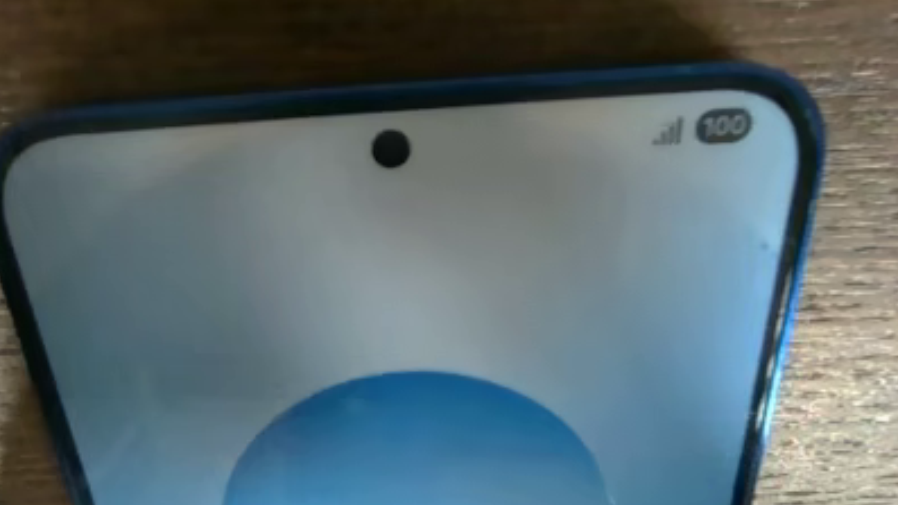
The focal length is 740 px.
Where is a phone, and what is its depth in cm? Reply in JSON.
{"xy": [406, 304], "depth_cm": 7.2}
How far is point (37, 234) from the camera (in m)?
0.07
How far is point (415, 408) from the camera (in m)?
0.08
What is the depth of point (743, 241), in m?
0.07
